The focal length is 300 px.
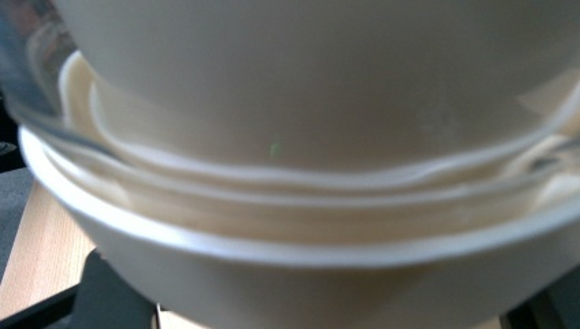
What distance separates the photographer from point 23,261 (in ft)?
0.82

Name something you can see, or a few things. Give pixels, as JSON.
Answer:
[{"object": "lowest cup", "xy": [287, 273]}]

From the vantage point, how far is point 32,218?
29.1 centimetres
